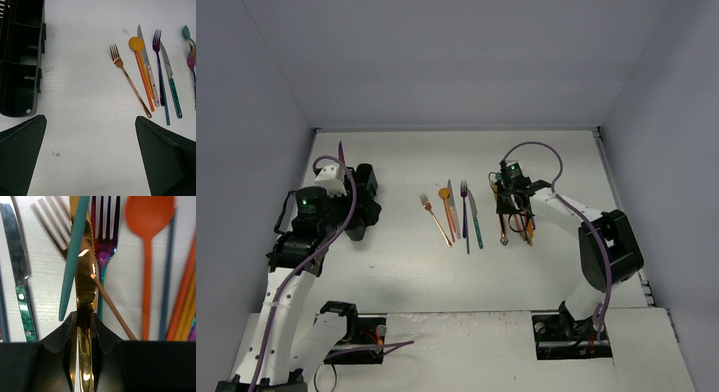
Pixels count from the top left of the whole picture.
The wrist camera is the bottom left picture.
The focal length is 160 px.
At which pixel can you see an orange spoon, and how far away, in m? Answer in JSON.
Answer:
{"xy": [148, 220], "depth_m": 0.144}

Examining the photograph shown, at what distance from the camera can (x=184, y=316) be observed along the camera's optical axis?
0.174 meters

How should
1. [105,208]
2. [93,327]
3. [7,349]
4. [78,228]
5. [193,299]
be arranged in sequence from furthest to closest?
[193,299], [105,208], [78,228], [93,327], [7,349]

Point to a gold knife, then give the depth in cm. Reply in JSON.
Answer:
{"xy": [85, 273], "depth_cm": 13.2}

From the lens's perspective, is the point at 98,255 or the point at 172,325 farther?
the point at 172,325

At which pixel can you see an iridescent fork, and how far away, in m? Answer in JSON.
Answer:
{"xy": [106, 247], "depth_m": 0.155}

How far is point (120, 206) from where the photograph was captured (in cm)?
14.6

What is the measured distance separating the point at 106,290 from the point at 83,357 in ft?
0.231

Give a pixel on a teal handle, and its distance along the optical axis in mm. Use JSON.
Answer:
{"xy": [72, 257], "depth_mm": 130}

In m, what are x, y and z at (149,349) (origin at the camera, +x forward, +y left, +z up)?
(0.033, -0.010, -0.011)

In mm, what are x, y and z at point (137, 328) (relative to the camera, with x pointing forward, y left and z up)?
(185, -44, -39)

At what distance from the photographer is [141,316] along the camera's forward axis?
0.181 metres

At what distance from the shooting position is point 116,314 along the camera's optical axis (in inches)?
7.01

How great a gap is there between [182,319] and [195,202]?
0.359ft

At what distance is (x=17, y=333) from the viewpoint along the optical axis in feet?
0.633

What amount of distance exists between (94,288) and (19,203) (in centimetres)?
10.9

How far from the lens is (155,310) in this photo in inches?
7.00

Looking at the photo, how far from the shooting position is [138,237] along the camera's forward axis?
0.154 meters

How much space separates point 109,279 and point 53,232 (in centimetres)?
7.3

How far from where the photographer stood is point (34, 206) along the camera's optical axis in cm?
14.7

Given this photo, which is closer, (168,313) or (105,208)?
(105,208)
